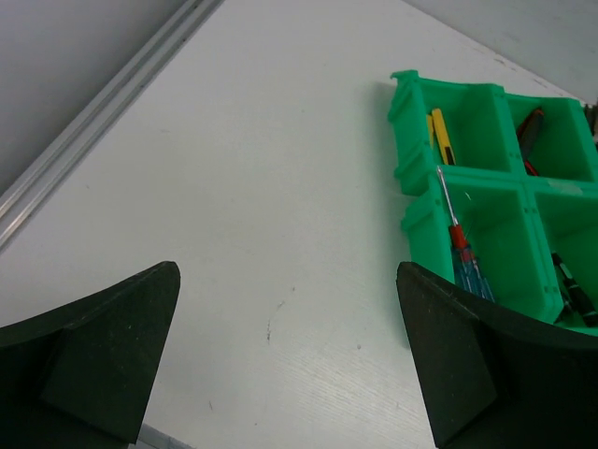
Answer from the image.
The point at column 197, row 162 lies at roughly 16.5 inches from the camera.
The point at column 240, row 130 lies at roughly 17.6 inches from the camera.
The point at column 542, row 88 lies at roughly 23.6 inches from the camera.
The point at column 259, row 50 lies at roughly 19.6 inches from the camera.
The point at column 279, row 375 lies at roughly 14.1 inches from the camera.
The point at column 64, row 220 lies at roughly 14.5 inches from the camera.
